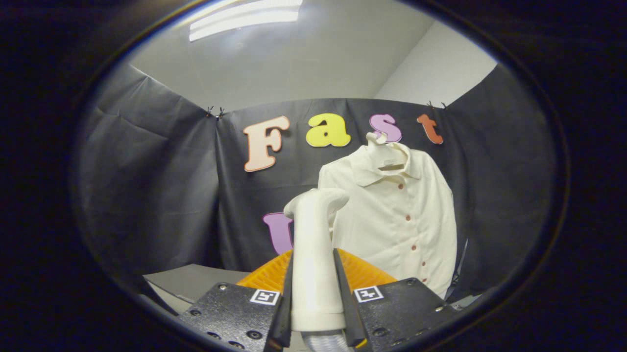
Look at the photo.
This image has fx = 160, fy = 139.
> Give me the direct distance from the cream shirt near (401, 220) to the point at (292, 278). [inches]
I get 14.3 inches.
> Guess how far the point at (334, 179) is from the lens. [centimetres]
It's 40.8 centimetres away.
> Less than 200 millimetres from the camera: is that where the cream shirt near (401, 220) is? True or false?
False.
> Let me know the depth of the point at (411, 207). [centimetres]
Roughly 37.6 centimetres from the viewpoint.
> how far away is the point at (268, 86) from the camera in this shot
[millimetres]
About 1810 millimetres from the camera.
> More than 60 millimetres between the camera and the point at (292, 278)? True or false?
True.
